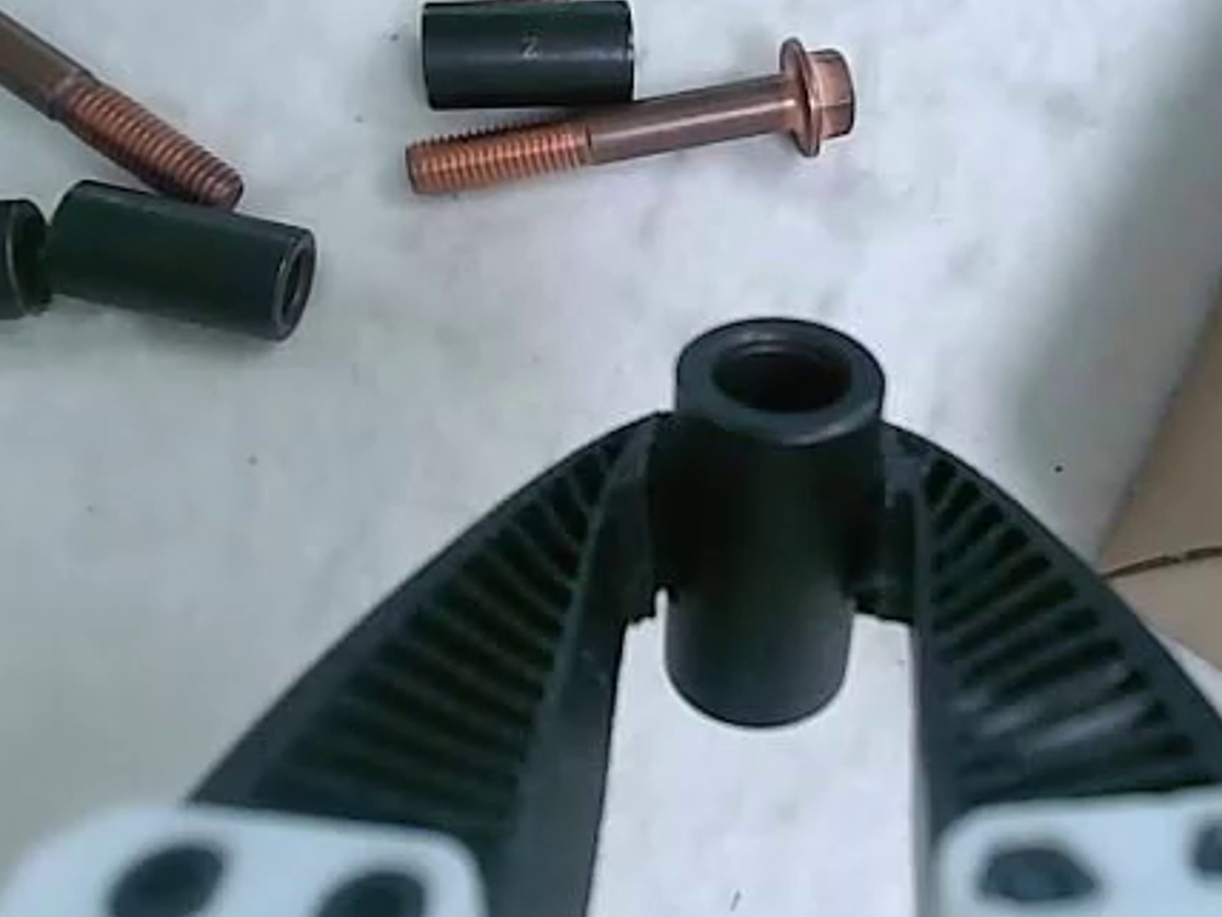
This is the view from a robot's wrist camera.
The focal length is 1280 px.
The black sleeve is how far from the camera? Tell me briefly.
The black sleeve sits about 4.7 in away.

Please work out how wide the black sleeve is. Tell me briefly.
Roughly 0.8 in.

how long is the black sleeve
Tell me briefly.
About 1.6 in.

